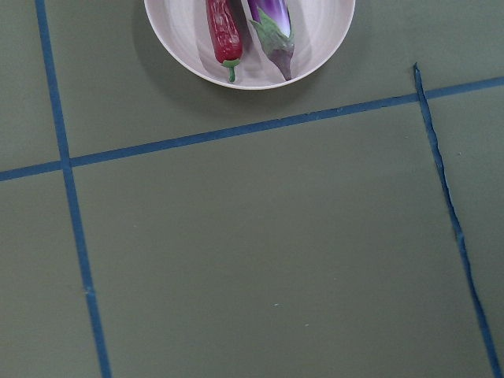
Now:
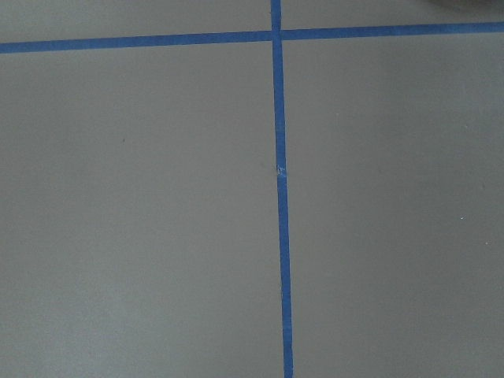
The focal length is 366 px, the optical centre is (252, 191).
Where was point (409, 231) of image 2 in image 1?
[226, 326]
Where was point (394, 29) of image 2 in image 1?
[174, 141]
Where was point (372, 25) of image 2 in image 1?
[154, 141]
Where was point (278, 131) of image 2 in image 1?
[80, 251]
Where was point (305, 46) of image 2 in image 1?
[95, 169]
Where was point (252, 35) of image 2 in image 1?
[42, 167]
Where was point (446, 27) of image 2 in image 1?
[221, 131]
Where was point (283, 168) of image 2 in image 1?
[90, 288]
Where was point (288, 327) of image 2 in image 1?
out of view
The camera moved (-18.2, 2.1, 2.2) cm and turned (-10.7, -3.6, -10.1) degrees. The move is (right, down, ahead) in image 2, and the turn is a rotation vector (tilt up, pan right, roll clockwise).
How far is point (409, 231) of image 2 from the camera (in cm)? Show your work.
Match in image 1: (226, 326)
Lens distortion: small
Without the rotation = (226, 326) rotated by (10.7, 3.6, 10.1) degrees = (233, 248)
Shift in x = 233 − 409 = -176 px
Pixels from centre = 233 − 252 = -19 px
Depth = (focal length × move right − pixels from centre × move ahead) / shift = (366 × (-18.2) − (-19) × 2.2) / (-176) = (-6661.2 − (-41.8)) / (-176) = -6619.4 / (-176) = 37.6 cm
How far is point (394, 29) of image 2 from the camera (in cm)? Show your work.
Match in image 1: (174, 141)
Lens distortion: small
Without the rotation = (174, 141) rotated by (10.7, 3.6, 10.1) degrees = (211, 58)
Shift in x = 211 − 394 = -183 px
Pixels from centre = 211 − 252 = -41 px
Depth = (focal length × move right − pixels from centre × move ahead) / shift = (366 × (-18.2) − (-41) × 2.2) / (-183) = (-6661.2 − (-90.2)) / (-183) = -6571 / (-183) = 35.9 cm
